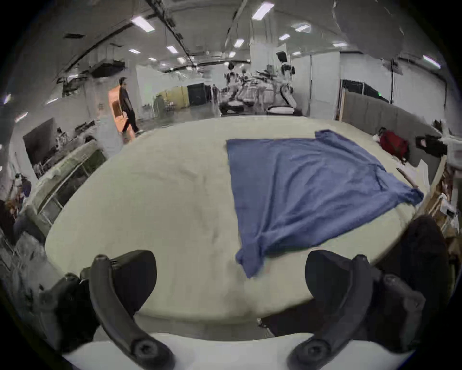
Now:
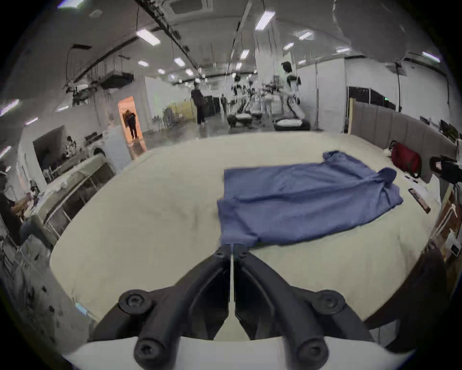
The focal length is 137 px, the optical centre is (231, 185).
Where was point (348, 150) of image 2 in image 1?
[338, 131]
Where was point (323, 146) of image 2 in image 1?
[315, 127]
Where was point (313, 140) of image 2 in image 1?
[306, 122]
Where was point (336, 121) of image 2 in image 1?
[327, 111]
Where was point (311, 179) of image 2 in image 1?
[305, 149]
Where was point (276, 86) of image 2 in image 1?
[270, 74]
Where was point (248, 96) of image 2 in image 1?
[241, 84]
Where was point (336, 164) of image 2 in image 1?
[328, 140]
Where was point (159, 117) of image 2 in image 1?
[150, 106]
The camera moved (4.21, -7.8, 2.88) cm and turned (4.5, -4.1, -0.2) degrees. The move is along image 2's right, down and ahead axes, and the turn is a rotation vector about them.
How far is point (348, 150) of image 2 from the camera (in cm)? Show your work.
Match in image 1: (338, 131)
Lens distortion: too large to triangulate
Estimated depth ≈ 60.8 cm
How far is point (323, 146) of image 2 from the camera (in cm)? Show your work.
Match in image 1: (315, 127)
Lens distortion: too large to triangulate
Estimated depth ≈ 67.2 cm
